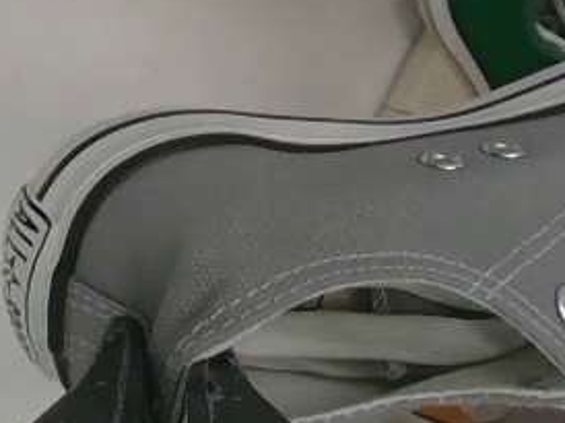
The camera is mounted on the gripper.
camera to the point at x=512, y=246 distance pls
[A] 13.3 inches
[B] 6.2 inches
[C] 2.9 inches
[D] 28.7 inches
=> B
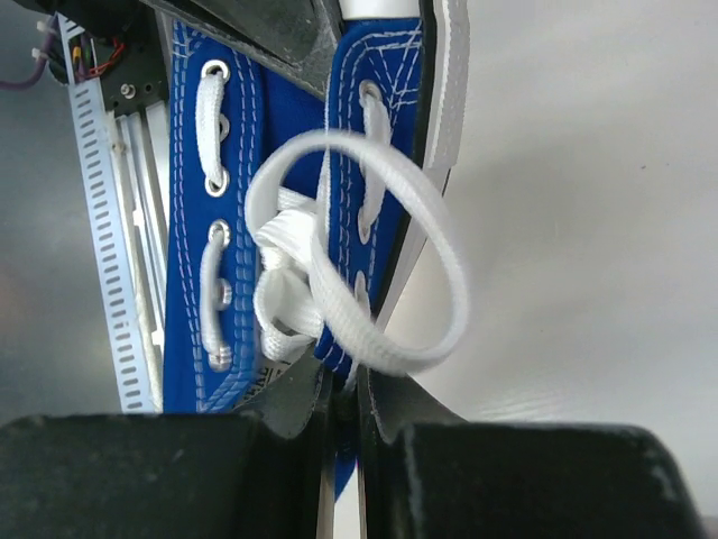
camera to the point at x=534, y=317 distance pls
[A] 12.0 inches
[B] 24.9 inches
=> A
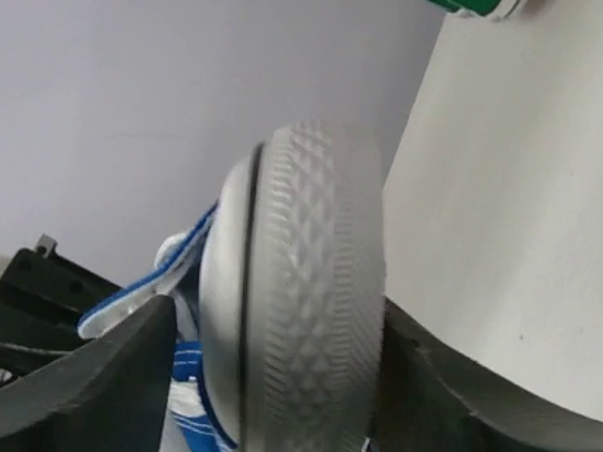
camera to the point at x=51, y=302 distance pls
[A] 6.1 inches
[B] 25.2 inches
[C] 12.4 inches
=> C
